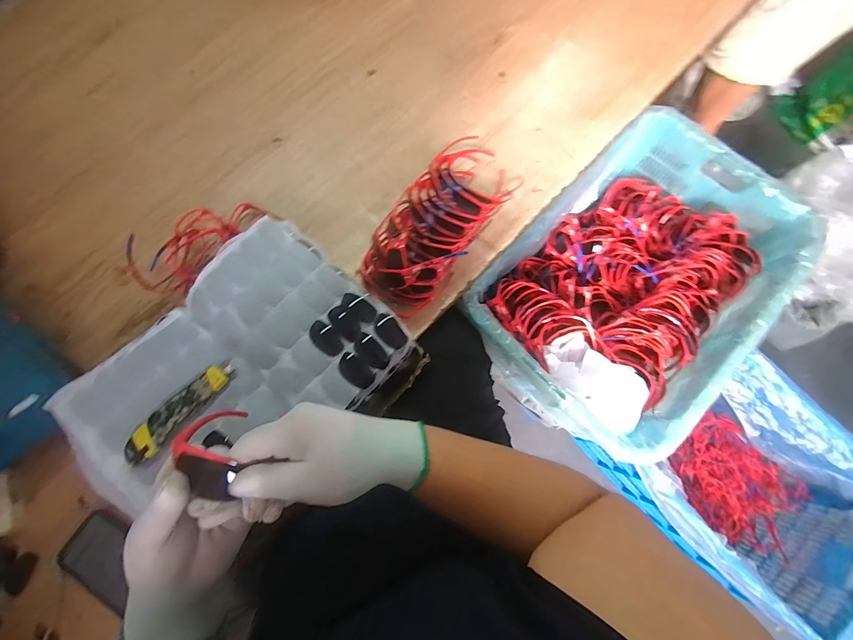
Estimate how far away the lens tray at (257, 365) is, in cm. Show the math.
Edges: (107, 501), (356, 282)
Actual size ≈ 44.4 cm
Size in pixels = √((356 - 107)² + (501 - 282)²) = 332 px
Focal length ≈ 360 px
Distance from the camera = focal length · actual size / size in pixels = 360 · 44.4 / 332 = 48.1 cm
